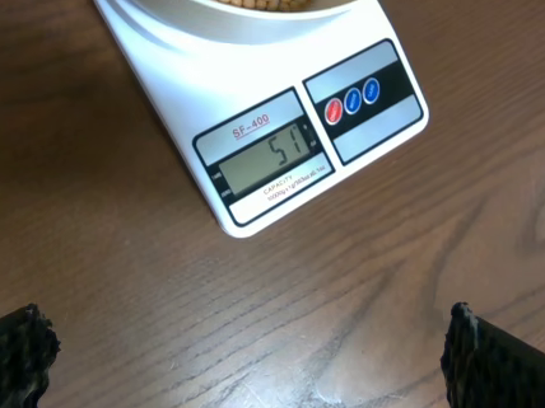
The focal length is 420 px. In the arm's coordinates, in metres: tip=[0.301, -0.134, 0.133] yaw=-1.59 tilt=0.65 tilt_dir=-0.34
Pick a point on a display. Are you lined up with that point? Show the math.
Display: pixel (282, 148)
Where the gripper would land if it went straight down: (191, 288)
Gap right in the image ≈ 0.046 m
Gap up in the image ≈ 0.078 m
Image right, in the arm's axes = (cos(yaw), sin(yaw)) = (cos(-1.59), sin(-1.59)) = (-0.019, -1.000)
Image up, in the arm's axes = (-sin(yaw), cos(yaw)) = (1.000, -0.019)
Move = gap right × image right + gap up × image up = 0.046 × (-0.019, -1.000) + 0.078 × (1.000, -0.019) = (0.077, -0.047) m
Target = tip + move = (0.301, -0.134) + (0.077, -0.047) = (0.378, -0.181) m
Distance to move = √(0.077² + (-0.047)²) = 0.090 m
Lined up (within 0.02 m)? 0.090 ≥ 0.02, so no
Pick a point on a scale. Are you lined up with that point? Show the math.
Scale: pixel (284, 112)
Where the gripper would land if it went straight down: (191, 288)
Gap right in the image ≈ 0.046 m
Gap up in the image ≈ 0.098 m
Image right, in the arm's axes = (cos(yaw), sin(yaw)) = (cos(-1.59), sin(-1.59)) = (-0.019, -1.000)
Image up, in the arm's axes = (-sin(yaw), cos(yaw)) = (1.000, -0.019)
Move = gap right × image right + gap up × image up = 0.046 × (-0.019, -1.000) + 0.098 × (1.000, -0.019) = (0.097, -0.048) m
Target = tip + move = (0.301, -0.134) + (0.097, -0.048) = (0.398, -0.182) m
Distance to move = √(0.097² + (-0.048)²) = 0.108 m
Lined up (within 0.02 m)? 0.108 ≥ 0.02, so no
